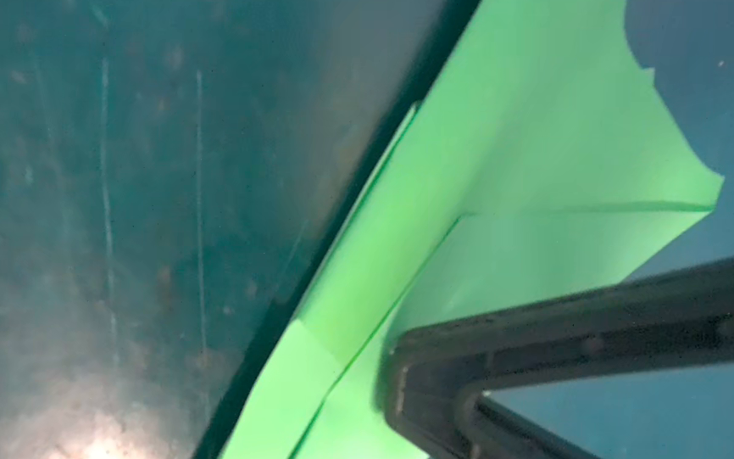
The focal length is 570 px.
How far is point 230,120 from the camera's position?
8.8 cm

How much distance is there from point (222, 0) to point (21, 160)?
0.038 m

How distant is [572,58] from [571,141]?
17 millimetres

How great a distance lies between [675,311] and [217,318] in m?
0.066

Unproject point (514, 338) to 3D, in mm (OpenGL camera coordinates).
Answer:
(23, -18, -107)

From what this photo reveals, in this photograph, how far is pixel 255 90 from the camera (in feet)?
0.301

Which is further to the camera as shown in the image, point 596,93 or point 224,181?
point 596,93

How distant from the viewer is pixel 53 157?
0.223 feet

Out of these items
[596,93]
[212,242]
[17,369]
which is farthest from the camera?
[596,93]

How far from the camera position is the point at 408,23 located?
4.57 inches

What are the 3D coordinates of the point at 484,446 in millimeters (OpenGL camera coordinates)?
(20, -36, -107)

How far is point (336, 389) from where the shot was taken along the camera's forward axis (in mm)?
107

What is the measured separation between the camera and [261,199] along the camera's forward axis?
9.3 centimetres

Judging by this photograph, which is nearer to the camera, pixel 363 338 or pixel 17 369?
pixel 17 369

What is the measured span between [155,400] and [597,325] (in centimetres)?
6.9

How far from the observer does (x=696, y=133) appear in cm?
20.6

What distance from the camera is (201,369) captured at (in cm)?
8.5

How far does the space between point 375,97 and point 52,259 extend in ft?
0.210

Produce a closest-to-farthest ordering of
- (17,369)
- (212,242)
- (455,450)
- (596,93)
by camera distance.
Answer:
(17,369) < (212,242) < (455,450) < (596,93)

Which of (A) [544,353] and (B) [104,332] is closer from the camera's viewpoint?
(B) [104,332]

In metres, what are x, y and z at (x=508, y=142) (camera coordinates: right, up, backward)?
(0.027, 0.016, -0.141)

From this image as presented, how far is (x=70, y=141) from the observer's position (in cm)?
7.0

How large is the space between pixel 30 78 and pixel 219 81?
0.093 feet
